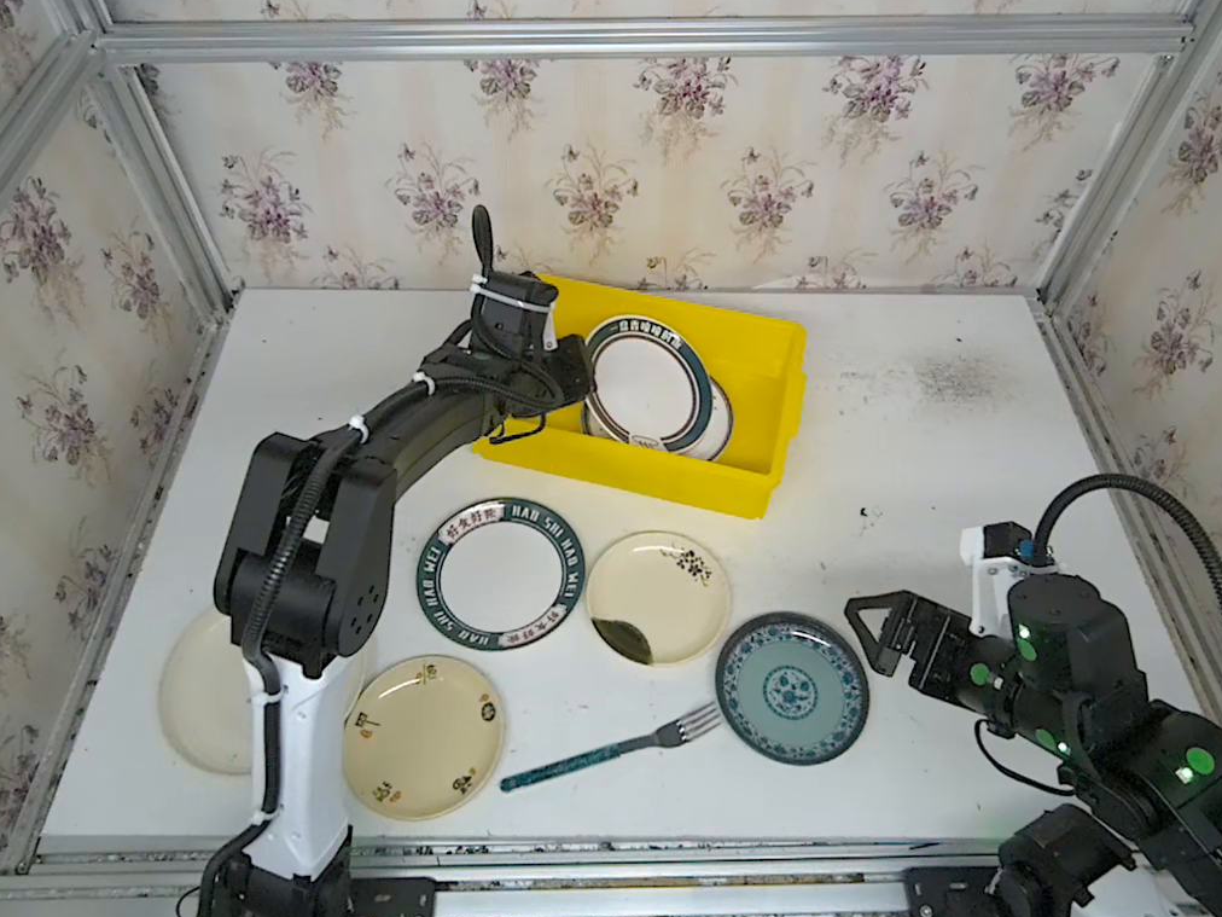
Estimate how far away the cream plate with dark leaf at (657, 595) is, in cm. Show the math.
Opposite edges: (608, 546), (706, 644)
True size: about 14.7 cm
Size in pixels = sqrt((706 - 608)^2 + (644 - 546)^2) = 139 px
Focal length: about 880 px
Distance from the camera = focal length * true size / size in pixels = 880 * 14.7 / 139 = 93.1 cm
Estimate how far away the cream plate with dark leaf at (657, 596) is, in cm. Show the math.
Opposite edges: (608, 645), (706, 546)
True size: about 15.2 cm
Size in pixels = sqrt((706 - 608)^2 + (645 - 546)^2) = 139 px
Distance from the camera = focal length * true size / size in pixels = 880 * 15.2 / 139 = 96.2 cm
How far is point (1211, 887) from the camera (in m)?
0.500
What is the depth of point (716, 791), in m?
0.824
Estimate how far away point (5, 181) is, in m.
0.782
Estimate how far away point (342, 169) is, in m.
1.155
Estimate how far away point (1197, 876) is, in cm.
50.6
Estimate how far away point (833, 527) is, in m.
1.020
